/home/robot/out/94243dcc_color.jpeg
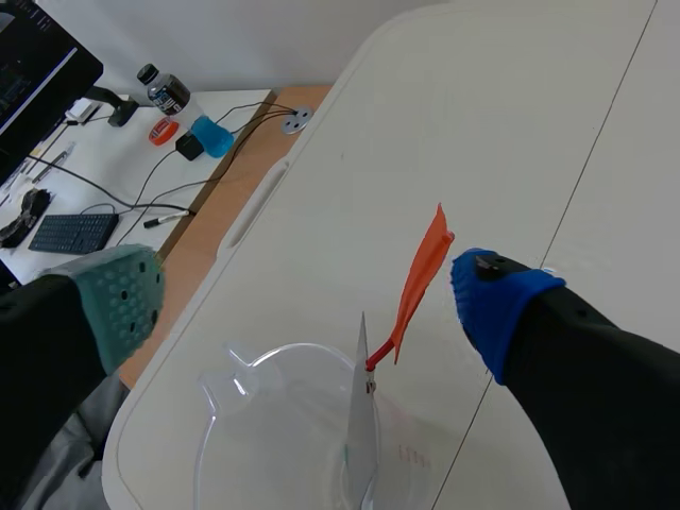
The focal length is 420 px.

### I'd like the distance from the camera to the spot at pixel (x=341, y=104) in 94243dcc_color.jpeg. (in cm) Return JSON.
{"answer_cm": 42.6}

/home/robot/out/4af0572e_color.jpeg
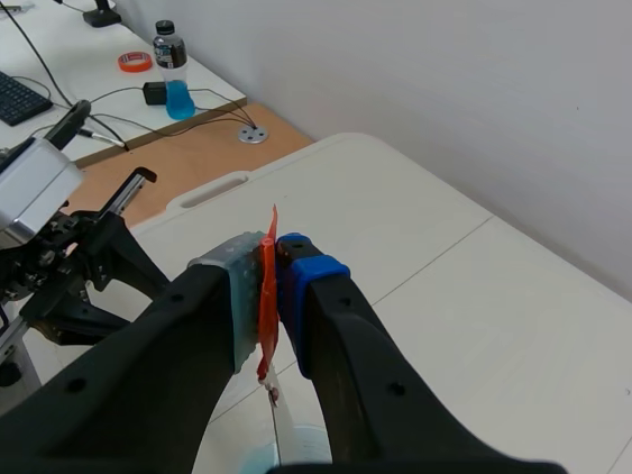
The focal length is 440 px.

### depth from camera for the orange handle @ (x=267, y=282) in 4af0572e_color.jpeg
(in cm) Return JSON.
{"answer_cm": 12.1}

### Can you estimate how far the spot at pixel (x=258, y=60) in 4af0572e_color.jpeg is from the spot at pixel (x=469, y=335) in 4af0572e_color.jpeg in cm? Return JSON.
{"answer_cm": 87.0}

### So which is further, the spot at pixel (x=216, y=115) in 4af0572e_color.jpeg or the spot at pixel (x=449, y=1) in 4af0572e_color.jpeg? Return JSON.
{"answer": "spot at pixel (x=216, y=115) in 4af0572e_color.jpeg"}

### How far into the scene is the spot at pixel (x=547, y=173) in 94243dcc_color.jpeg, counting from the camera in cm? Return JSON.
{"answer_cm": 27.5}

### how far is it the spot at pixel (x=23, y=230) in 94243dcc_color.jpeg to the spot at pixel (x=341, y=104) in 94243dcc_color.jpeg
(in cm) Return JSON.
{"answer_cm": 132.8}

